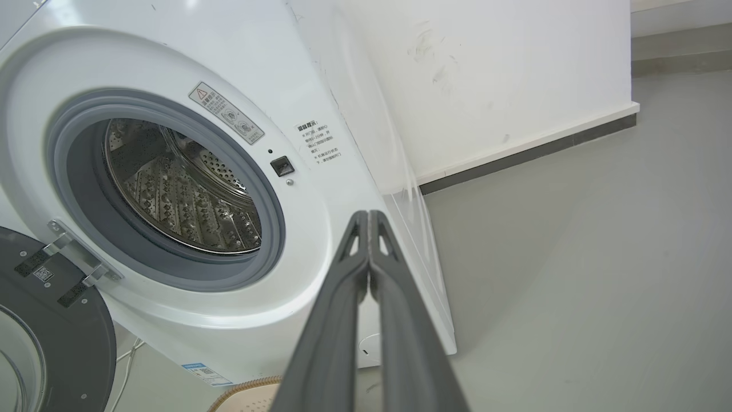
### Find the distance between the surface at (550, 59) and the camera. I need it in cm. Just the number.
75.6

### Find the distance between the surface at (475, 336) and the camera. I need it in cm. Just the number.
56.0

### Find the distance between the surface at (632, 281) and the camera. I need it in cm. Just the number.
50.5

### Find the distance between the surface at (508, 37) and the camera. I need it in cm. Just the number.
73.8

### Find the distance between the surface at (611, 279) and the camera. I need it in cm. Just the number.
52.8

### Find the distance between the surface at (249, 281) and the camera. I need it in cm. Just the number.
46.5

### The surface at (209, 32) — depth, in cm? Just the number.
24.7

### Not the pixel distance, the real one: how far is the surface at (550, 59) from the surface at (508, 37), in cm? Just the number.
13.7

